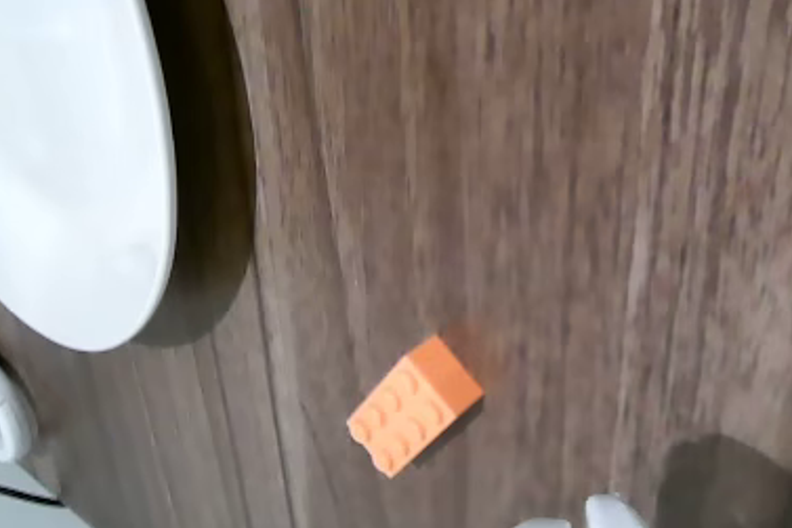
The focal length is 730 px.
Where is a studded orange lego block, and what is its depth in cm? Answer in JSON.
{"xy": [429, 388], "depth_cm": 14.1}
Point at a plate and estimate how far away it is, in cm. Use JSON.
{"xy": [24, 110], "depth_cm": 20.2}
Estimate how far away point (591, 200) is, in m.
0.115
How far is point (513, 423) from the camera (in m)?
0.142
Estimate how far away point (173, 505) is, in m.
0.250
